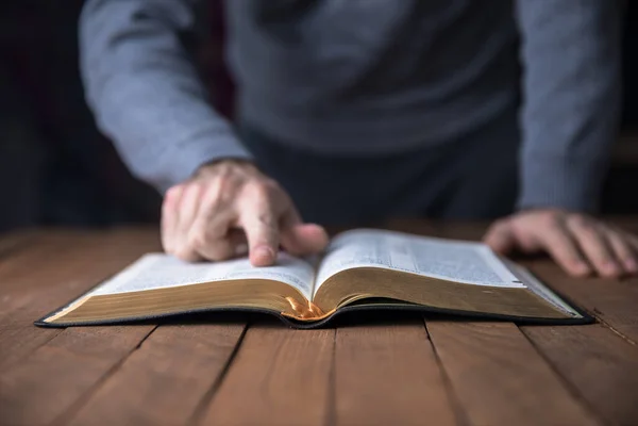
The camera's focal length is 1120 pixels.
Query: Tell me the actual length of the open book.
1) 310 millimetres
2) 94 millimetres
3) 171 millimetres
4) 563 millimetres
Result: 1) 310 millimetres
